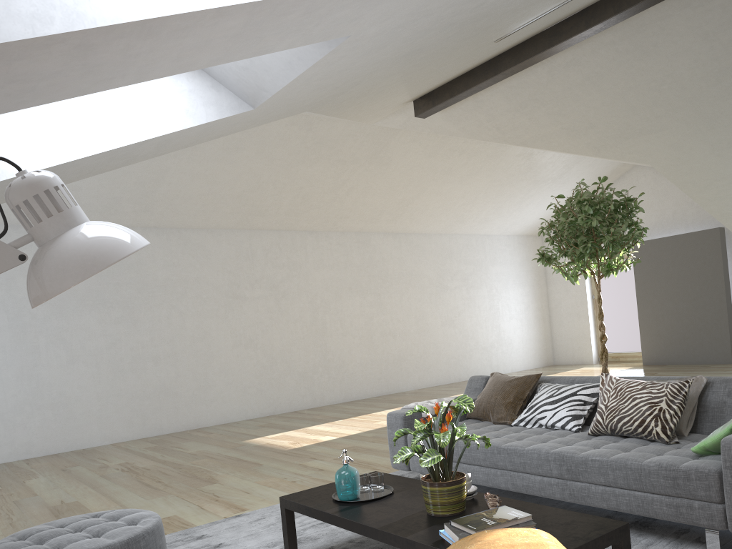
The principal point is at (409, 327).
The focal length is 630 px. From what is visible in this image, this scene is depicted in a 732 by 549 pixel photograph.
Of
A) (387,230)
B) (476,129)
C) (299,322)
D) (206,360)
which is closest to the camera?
(476,129)

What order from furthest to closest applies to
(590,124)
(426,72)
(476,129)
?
(476,129) > (590,124) > (426,72)

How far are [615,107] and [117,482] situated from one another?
240 inches

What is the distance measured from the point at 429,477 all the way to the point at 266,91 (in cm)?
230

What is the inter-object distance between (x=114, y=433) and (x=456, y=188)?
6.19 meters

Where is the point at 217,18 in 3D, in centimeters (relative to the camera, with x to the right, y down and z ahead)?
(-60, -97, 199)

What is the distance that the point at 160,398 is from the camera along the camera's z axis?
27.7 feet

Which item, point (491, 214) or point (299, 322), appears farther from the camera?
point (491, 214)

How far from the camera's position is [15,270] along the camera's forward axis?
7.50m

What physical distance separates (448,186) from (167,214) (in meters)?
4.27

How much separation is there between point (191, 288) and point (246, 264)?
894 mm

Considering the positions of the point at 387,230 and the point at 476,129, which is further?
the point at 387,230

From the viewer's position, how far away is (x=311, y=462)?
18.5 ft

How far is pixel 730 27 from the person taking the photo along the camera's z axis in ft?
17.5

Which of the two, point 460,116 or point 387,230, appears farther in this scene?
point 387,230

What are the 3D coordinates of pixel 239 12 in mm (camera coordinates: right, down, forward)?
(-543, -1000, 2017)

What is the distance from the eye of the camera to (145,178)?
751cm

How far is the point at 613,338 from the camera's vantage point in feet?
41.4

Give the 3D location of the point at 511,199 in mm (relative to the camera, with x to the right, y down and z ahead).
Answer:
(1816, -2291, 11349)

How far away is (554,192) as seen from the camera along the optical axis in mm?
11689

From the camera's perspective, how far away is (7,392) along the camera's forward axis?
7381mm

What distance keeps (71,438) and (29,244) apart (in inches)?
94.2

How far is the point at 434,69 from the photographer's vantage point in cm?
531
